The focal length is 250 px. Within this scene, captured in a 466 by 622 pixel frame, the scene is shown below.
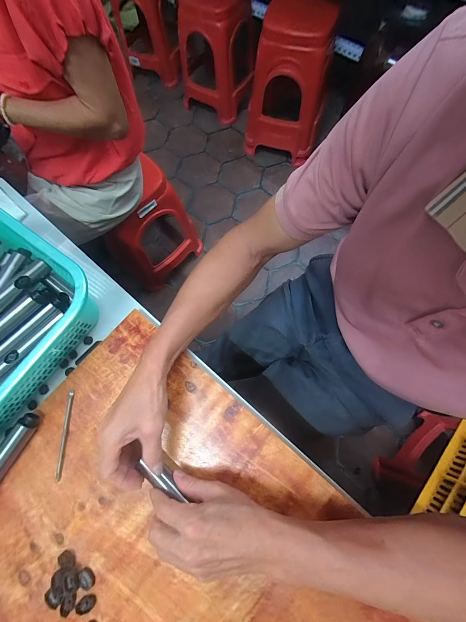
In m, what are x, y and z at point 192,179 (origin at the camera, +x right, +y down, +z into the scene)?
(-0.216, -0.688, 1.343)

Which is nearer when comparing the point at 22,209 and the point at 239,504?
the point at 239,504

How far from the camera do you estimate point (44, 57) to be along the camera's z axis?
0.396 metres

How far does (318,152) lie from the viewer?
287 mm

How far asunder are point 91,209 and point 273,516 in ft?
2.454

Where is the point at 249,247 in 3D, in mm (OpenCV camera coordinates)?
(24, -91, 368)

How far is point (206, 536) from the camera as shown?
0.833 feet

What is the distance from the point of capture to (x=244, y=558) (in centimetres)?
25.9

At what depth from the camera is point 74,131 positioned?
49.1 cm

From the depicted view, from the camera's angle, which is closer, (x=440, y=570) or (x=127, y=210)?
(x=440, y=570)

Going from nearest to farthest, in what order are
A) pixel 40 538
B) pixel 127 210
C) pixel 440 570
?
pixel 440 570 → pixel 40 538 → pixel 127 210

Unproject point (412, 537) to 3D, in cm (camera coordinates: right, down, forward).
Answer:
(18.2, 23.0, 25.6)

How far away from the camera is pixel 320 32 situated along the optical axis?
0.942 m

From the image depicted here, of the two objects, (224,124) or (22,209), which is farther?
(224,124)

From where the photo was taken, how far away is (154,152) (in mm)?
1404

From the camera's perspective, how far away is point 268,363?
0.628 m

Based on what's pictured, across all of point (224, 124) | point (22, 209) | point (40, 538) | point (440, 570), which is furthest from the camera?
point (224, 124)

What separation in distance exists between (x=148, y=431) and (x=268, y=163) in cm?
139.4

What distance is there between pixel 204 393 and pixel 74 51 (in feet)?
1.826

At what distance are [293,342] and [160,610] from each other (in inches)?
17.95

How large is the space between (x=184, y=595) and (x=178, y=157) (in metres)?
1.644

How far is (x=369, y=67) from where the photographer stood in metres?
0.903

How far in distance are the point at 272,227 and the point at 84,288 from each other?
0.878 ft
